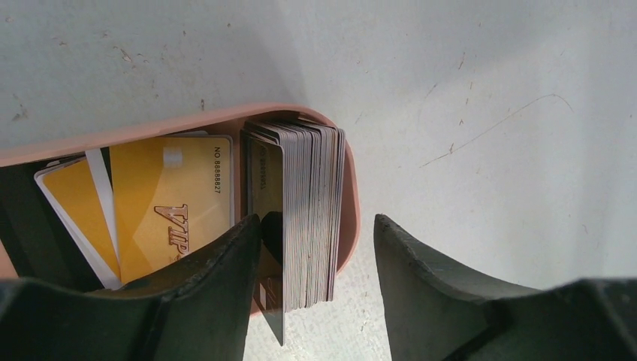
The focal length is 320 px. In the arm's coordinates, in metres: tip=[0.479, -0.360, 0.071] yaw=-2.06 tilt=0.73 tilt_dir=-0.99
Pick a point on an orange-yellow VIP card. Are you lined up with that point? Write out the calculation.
Orange-yellow VIP card: at (171, 172)
Going straight down, the gripper lands at: (316, 220)
Offset right in the image ≈ -0.060 m
Offset up in the image ≈ 0.020 m
Image right, in the arm's axes = (cos(yaw), sin(yaw)) = (cos(-2.06), sin(-2.06)) = (-0.470, -0.883)
Image up, in the arm's axes = (-sin(yaw), cos(yaw)) = (0.883, -0.470)
Move = offset right × image right + offset up × image up = -0.060 × (-0.470, -0.883) + 0.020 × (0.883, -0.470) = (0.046, 0.044) m
Target = tip + move = (0.479, -0.360) + (0.046, 0.044) = (0.525, -0.316) m
Length of the move = √(0.046² + 0.044²) = 0.064 m
Lined up (within 0.02 m)? 0.064 ≥ 0.02, so no
